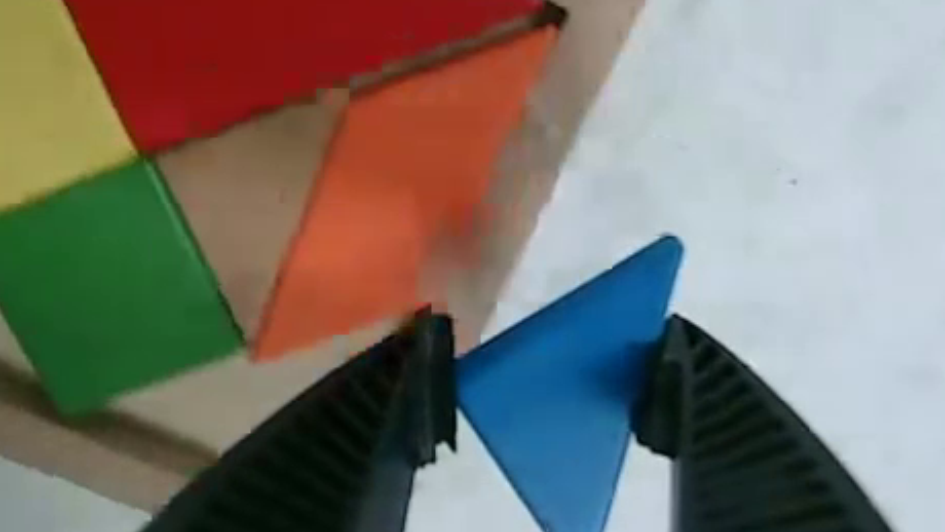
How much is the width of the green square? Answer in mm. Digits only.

37

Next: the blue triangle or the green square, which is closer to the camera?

blue triangle

